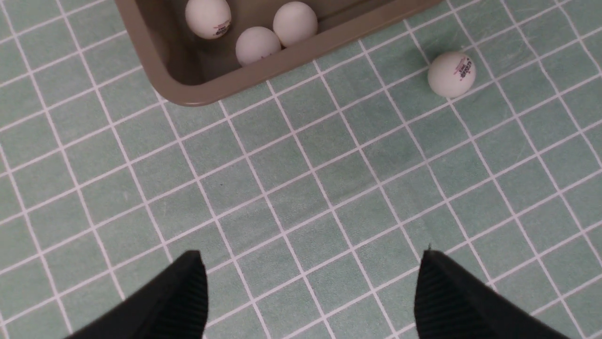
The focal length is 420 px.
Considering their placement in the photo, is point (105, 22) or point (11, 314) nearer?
point (11, 314)

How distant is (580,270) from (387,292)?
0.17 metres

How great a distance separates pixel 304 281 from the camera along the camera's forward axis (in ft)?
1.20

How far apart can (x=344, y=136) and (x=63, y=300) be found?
27.9 centimetres

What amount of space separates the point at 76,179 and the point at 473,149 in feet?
1.18

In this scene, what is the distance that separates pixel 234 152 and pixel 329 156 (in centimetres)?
8.7

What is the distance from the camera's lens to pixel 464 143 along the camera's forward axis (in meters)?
0.39

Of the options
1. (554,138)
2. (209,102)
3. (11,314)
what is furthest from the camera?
(554,138)

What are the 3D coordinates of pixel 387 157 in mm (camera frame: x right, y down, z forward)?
(77, -16, 388)

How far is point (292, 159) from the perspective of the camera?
0.39 metres

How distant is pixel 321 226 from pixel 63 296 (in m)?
0.23

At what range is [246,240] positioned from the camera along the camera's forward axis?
37.1 centimetres

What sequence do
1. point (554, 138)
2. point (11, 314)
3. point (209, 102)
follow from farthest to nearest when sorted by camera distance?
point (554, 138)
point (11, 314)
point (209, 102)

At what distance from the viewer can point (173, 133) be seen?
0.39 m

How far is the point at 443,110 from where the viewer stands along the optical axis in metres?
0.40

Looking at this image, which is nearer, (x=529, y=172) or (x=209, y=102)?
(x=209, y=102)

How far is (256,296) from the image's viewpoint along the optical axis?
1.192ft

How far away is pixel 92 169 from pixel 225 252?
0.14m

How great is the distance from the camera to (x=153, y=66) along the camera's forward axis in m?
0.30

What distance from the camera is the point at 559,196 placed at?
1.267ft

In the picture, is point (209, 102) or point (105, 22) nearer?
point (209, 102)

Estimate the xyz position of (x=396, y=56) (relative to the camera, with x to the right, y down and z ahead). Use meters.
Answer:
(0.089, -0.113, 0.406)

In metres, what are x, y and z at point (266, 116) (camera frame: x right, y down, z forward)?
(-0.034, -0.054, 0.393)
